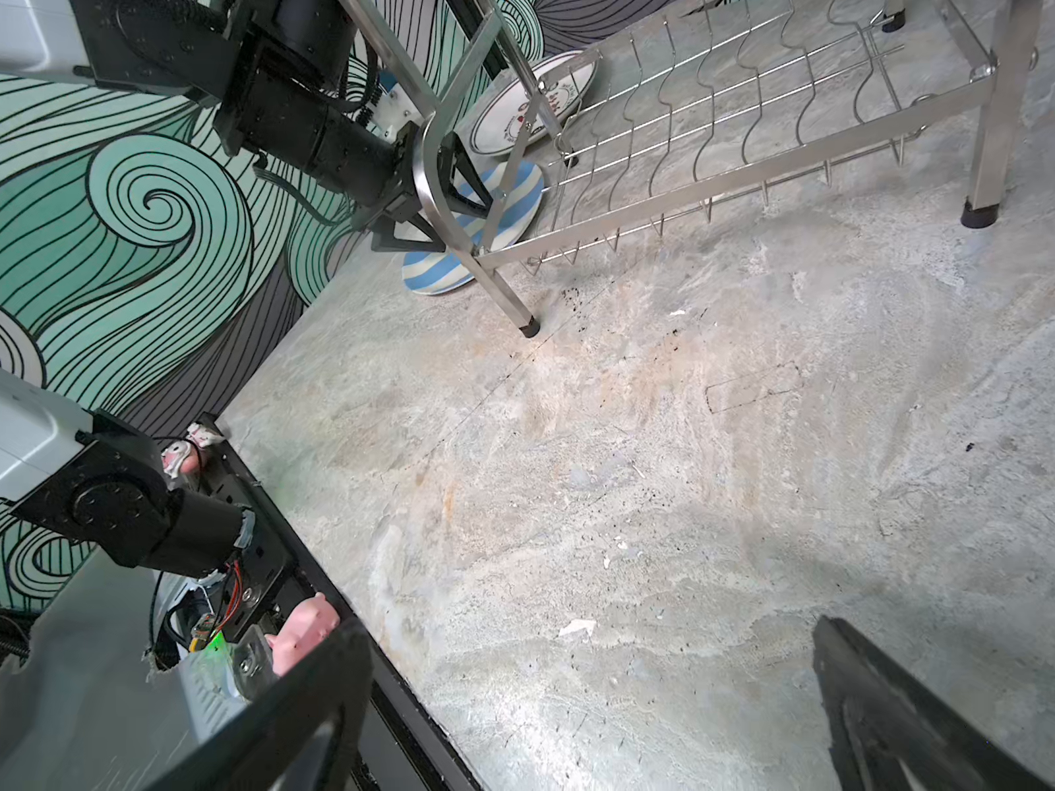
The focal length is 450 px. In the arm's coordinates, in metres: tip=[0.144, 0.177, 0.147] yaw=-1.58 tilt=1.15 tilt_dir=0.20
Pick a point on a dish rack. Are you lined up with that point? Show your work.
Dish rack: pixel (648, 163)
Spot straight below the gripper: (723, 694)
Gap right in the image ≈ 0.006 m, after correcting for the viewing angle (in raw pixels, the point is left of the landing spot)
Gap up in the image ≈ 0.414 m
Image right, in the arm's axes = (cos(yaw), sin(yaw)) = (cos(-1.58), sin(-1.58)) = (-0.009, -1.000)
Image up, in the arm's axes = (-sin(yaw), cos(yaw)) = (1.000, -0.009)
Move = gap right × image right + gap up × image up = 0.006 × (-0.009, -1.000) + 0.414 × (1.000, -0.009) = (0.414, -0.010) m
Target = tip + move = (0.144, 0.177) + (0.414, -0.010) = (0.558, 0.167) m
Length of the move = √(0.414² + (-0.010)²) = 0.414 m
Lined up (within 0.02 m)? 0.414 ≥ 0.02, so no
